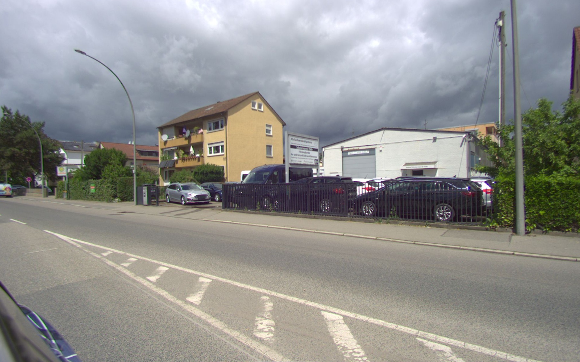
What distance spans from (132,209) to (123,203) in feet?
18.4

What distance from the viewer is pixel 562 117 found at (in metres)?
8.45

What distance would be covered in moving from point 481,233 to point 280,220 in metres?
6.65

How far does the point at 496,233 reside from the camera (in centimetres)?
816

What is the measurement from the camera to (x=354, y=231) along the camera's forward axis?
9132 mm

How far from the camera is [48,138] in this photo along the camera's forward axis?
53379mm

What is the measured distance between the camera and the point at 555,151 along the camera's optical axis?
25.1 feet

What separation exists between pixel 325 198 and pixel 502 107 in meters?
6.86

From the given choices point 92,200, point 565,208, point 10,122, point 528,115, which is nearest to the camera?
point 565,208

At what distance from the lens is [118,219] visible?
541 inches

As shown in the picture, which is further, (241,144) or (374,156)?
(241,144)

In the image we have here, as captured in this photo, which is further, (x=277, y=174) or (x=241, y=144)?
(x=241, y=144)

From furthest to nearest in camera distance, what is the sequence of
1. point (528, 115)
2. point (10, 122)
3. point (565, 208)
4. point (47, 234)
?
1. point (10, 122)
2. point (47, 234)
3. point (528, 115)
4. point (565, 208)

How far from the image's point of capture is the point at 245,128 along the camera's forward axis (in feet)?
117

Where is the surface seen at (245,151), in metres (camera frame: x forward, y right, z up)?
(35.61, -4.74, 3.22)

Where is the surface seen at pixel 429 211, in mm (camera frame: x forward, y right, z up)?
(10192, 4855, -1033)

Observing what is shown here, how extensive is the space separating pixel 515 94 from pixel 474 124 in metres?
48.2

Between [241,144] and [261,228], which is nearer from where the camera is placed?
[261,228]

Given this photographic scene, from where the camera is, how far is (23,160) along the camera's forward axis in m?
44.3

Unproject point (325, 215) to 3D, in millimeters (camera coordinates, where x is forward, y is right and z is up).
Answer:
(11982, 1588, -1364)

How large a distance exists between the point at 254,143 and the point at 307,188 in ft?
83.1

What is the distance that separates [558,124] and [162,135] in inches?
1667

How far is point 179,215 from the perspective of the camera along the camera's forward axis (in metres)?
15.3
